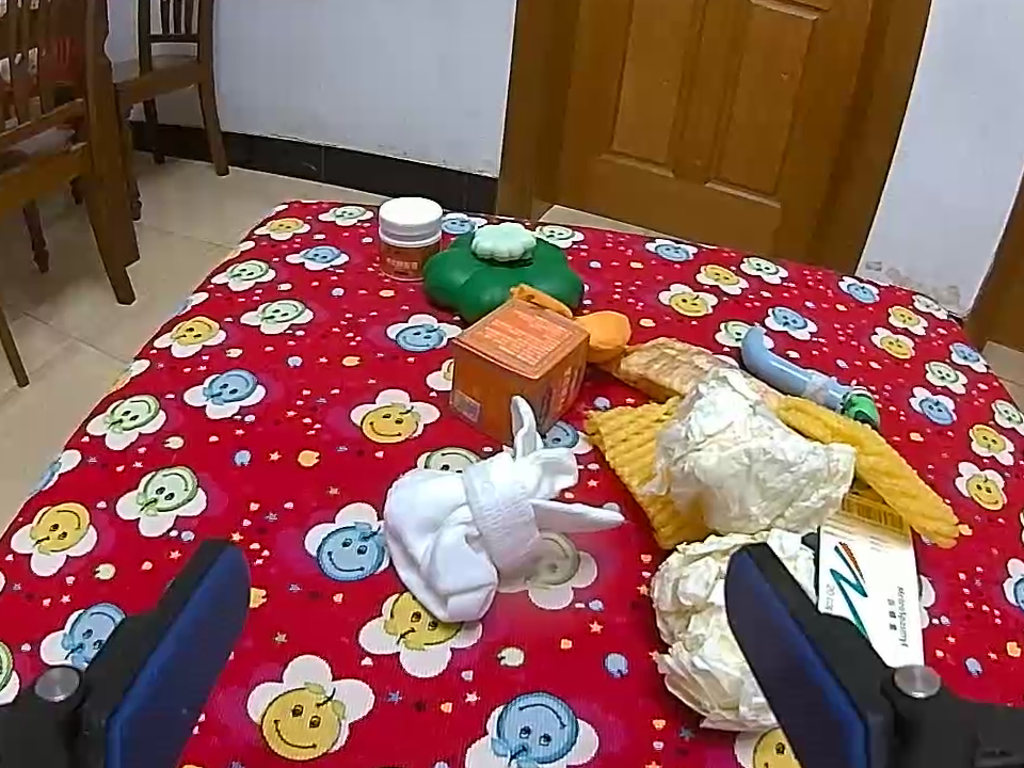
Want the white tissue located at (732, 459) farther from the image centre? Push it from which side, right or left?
left
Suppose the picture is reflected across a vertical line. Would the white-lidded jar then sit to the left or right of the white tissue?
right
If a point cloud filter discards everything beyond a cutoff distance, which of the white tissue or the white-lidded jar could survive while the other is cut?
the white tissue
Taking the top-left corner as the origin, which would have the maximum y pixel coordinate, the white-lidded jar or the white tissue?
the white tissue
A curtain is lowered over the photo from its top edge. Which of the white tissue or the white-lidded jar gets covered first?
the white-lidded jar
